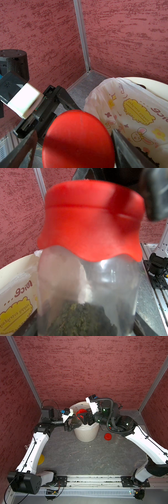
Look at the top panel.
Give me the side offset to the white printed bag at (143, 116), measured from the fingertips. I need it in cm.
24.2cm right, more or less.
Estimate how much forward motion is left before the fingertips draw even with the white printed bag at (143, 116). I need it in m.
The white printed bag at (143, 116) is 0.180m ahead.
